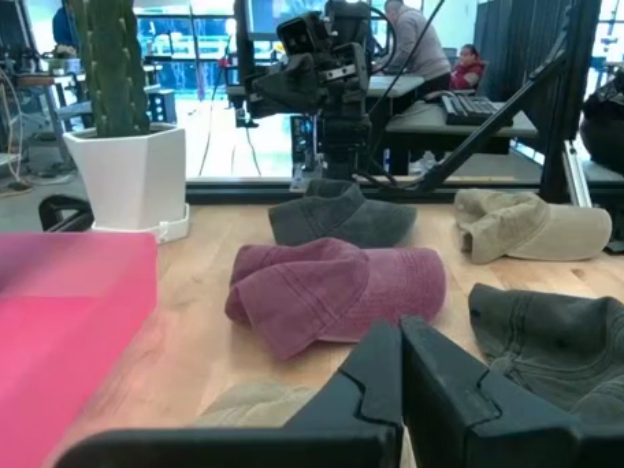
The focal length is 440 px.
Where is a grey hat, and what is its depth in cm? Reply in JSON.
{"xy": [331, 214], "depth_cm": 57.2}
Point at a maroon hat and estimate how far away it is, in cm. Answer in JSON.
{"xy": [314, 289], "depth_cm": 37.1}
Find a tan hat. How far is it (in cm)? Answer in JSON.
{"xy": [517, 226], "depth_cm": 54.2}
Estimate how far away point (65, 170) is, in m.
4.232
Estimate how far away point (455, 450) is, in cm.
6.4
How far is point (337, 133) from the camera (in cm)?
68.3
